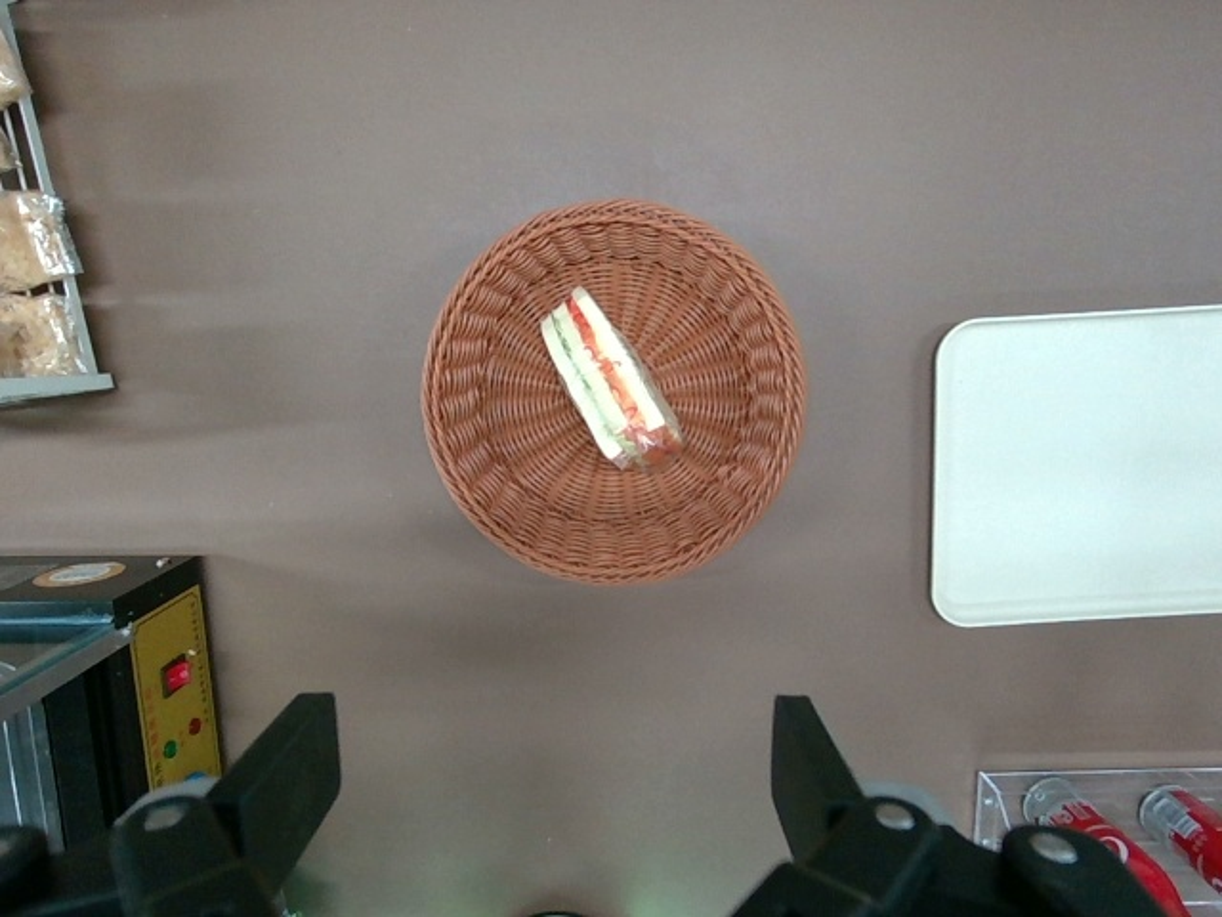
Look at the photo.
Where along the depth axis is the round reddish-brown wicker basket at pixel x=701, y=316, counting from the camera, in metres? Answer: 0.592 m
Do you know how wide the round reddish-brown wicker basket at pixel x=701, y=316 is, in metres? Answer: 0.290 m
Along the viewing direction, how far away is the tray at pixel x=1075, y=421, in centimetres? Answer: 62.2 cm
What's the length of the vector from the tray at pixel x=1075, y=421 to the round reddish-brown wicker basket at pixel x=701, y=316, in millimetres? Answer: 332 mm
